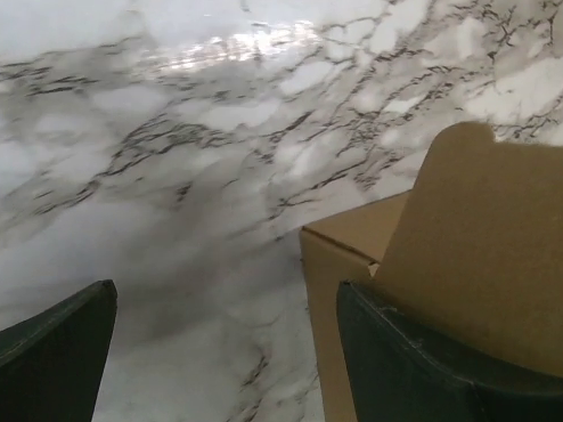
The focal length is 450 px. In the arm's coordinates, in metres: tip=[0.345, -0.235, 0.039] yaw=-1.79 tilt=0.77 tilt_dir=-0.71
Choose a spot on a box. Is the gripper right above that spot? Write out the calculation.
Box: at (491, 243)
Spot straight below the gripper: (202, 274)
Gap right in the image ≈ 0.038 m
Gap up in the image ≈ 0.027 m
Image right, in the arm's axes = (cos(yaw), sin(yaw)) = (cos(-1.79), sin(-1.79)) = (-0.217, -0.976)
Image up, in the arm's axes = (-sin(yaw), cos(yaw)) = (0.976, -0.217)
Move = gap right × image right + gap up × image up = 0.038 × (-0.217, -0.976) + 0.027 × (0.976, -0.217) = (0.018, -0.043) m
New position = tip + move = (0.345, -0.235) + (0.018, -0.043) = (0.363, -0.278) m
Distance to move = √(0.018² + (-0.043)²) = 0.047 m
Lined up (within 0.02 m)? 0.047 ≥ 0.02, so no
